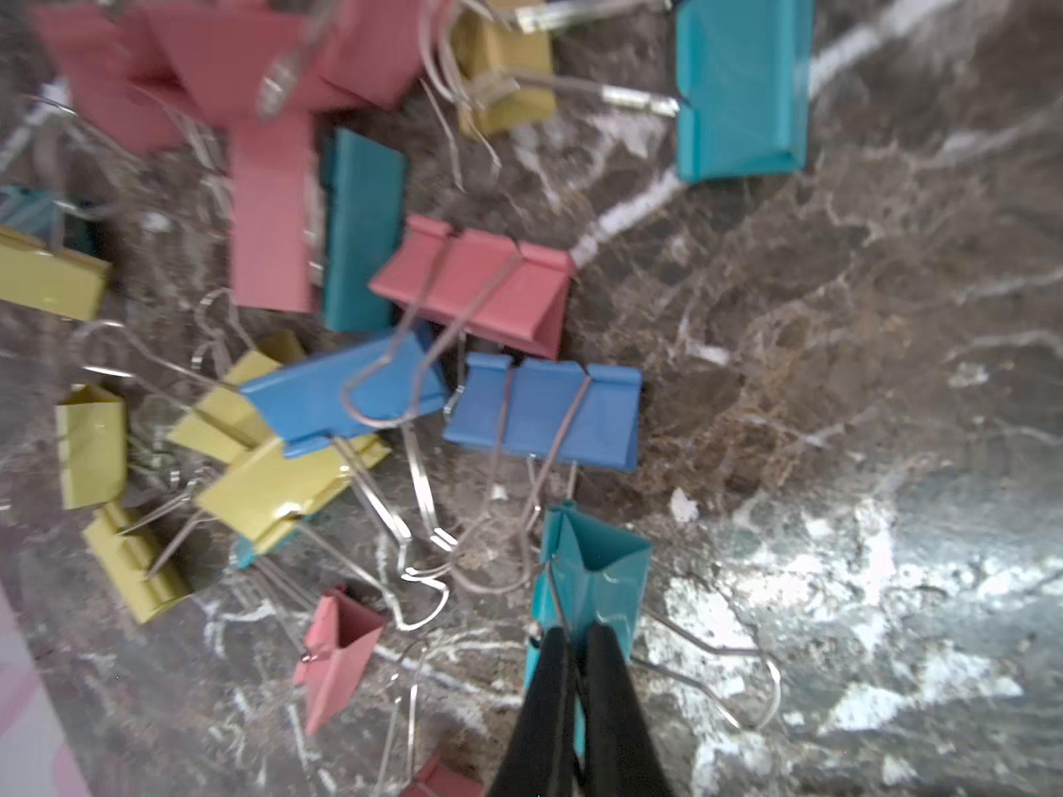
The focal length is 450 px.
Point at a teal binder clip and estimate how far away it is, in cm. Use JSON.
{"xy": [362, 170], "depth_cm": 12.4}
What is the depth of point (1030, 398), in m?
0.095
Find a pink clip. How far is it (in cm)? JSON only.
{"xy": [349, 626], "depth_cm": 17.5}
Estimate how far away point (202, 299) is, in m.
0.178
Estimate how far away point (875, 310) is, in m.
0.101
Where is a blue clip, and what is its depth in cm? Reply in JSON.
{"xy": [601, 443], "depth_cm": 11.4}
